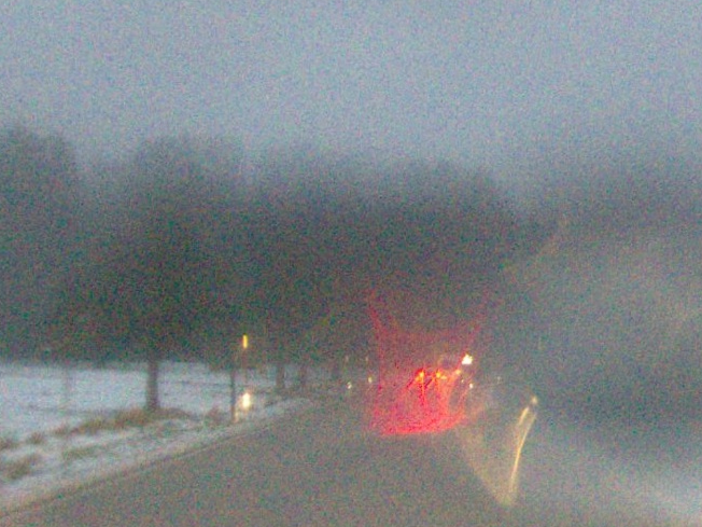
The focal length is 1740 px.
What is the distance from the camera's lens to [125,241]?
56.2 m

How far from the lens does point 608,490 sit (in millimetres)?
21605

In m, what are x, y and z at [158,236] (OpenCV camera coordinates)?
(-5.83, -0.77, 53.83)

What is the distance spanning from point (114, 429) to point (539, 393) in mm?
12803

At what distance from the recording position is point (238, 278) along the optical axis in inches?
2213

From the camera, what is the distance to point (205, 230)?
54.5 meters

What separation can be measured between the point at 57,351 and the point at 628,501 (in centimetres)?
1163

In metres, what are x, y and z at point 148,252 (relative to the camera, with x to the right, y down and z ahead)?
(-6.10, -0.29, 53.24)

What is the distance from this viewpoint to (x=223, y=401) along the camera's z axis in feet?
159

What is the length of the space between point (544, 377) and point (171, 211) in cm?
1334

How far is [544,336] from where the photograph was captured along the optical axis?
48439mm

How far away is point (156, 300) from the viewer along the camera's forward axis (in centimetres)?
5261

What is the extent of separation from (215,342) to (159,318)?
2639 mm

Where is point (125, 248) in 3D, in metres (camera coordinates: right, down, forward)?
(-7.10, -0.44, 56.01)

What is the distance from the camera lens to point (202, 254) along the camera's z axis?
53.8 meters

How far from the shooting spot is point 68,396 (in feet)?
94.1
